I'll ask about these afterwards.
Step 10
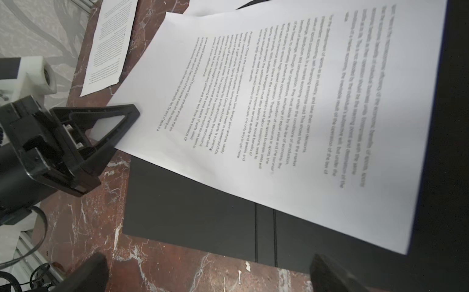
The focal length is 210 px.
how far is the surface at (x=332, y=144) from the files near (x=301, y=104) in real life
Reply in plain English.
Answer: roughly 4.8cm
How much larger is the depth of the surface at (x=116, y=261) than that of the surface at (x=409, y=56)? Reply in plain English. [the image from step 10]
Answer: It's 12.2cm farther away.
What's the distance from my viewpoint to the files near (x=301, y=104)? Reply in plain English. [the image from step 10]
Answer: The files near (x=301, y=104) sits about 22.1cm away.
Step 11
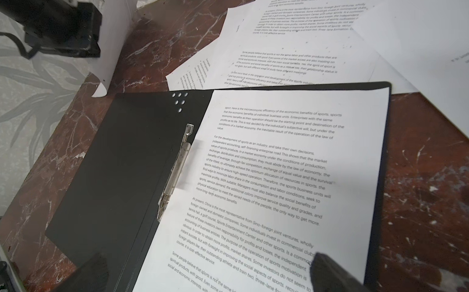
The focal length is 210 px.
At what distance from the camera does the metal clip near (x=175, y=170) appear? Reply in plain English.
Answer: Depth: 25.9cm.
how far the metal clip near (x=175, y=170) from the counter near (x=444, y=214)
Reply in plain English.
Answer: My estimate is 24.7cm.
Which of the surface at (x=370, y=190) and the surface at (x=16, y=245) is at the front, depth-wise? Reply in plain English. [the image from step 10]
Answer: It's the surface at (x=370, y=190).
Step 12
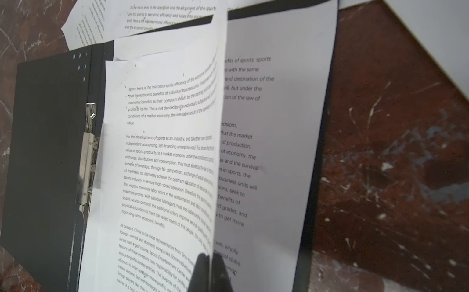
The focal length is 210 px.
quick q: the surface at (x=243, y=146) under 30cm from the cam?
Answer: Yep
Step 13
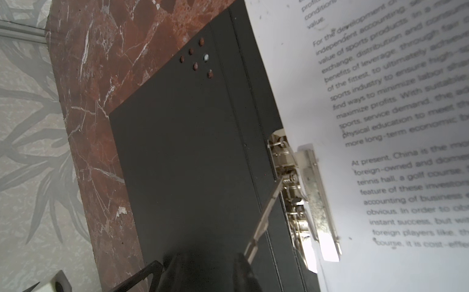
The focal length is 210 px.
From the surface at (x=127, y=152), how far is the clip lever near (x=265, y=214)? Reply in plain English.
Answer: ~23.3cm
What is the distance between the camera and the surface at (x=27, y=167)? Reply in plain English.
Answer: Somewhere near 45.6cm.
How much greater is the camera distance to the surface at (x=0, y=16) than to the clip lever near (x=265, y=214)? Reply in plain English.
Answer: 27.4cm farther.
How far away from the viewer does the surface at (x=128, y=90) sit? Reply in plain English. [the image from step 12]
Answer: I'd estimate 19.9cm.
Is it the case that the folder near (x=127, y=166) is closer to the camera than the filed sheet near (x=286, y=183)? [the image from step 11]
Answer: Nope
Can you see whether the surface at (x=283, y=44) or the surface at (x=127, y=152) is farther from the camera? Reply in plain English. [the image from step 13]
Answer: The surface at (x=127, y=152).
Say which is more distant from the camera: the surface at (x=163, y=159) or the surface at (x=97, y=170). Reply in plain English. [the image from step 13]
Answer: I'd go with the surface at (x=97, y=170).
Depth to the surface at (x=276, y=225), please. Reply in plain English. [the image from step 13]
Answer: The camera is 16.9cm from the surface at (x=276, y=225).
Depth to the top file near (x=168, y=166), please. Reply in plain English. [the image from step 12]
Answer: It's roughly 17.4cm from the lens.
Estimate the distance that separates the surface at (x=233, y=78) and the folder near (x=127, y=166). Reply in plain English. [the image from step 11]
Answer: Close to 22.3cm.
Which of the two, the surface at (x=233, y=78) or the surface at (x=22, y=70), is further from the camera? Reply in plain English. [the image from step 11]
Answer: The surface at (x=22, y=70) sits farther back.
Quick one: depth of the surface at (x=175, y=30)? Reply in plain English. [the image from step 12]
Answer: Depth: 18.0cm.
